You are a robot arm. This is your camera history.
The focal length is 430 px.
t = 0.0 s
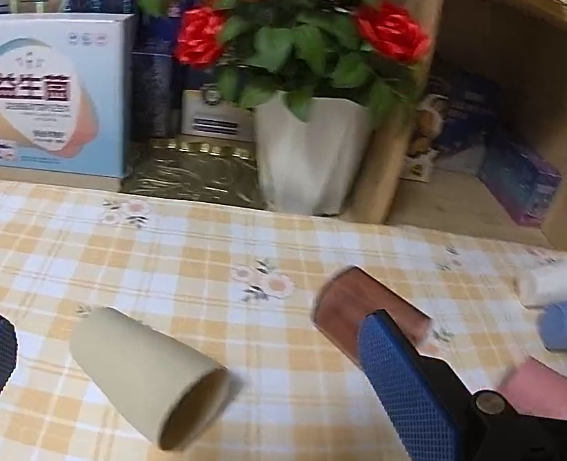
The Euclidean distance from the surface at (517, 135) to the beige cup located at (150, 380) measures 0.863 meters.
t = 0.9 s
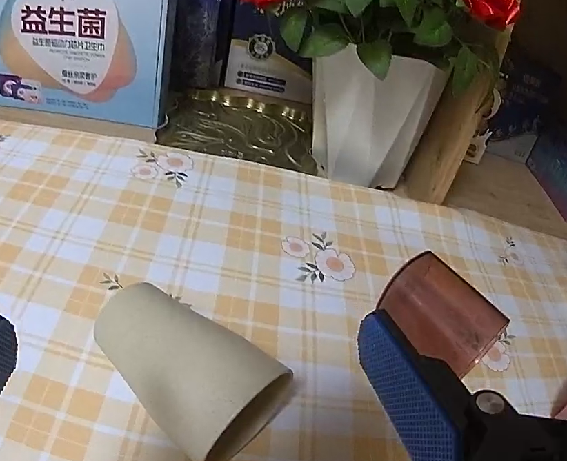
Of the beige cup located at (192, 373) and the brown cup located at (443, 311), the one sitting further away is the brown cup.
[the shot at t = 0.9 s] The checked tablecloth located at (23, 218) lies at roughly 0.319 meters from the camera.
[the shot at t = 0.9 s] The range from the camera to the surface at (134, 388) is 0.216 meters.
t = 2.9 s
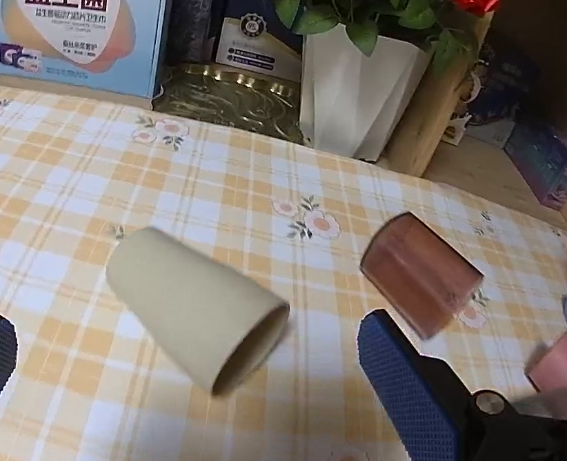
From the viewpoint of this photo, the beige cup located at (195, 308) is 0.224 meters away.
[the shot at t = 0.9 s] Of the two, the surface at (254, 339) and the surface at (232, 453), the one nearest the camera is the surface at (232, 453).
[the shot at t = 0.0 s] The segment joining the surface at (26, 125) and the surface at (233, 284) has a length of 0.392 meters.
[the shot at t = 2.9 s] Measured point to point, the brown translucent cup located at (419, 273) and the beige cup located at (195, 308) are 0.184 meters apart.
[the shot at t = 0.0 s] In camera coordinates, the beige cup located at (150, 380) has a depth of 0.242 meters.
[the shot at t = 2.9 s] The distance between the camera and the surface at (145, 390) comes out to 0.239 meters.
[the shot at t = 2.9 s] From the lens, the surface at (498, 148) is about 0.827 meters away.
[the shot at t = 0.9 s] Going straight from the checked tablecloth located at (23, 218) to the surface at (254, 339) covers 0.223 meters.
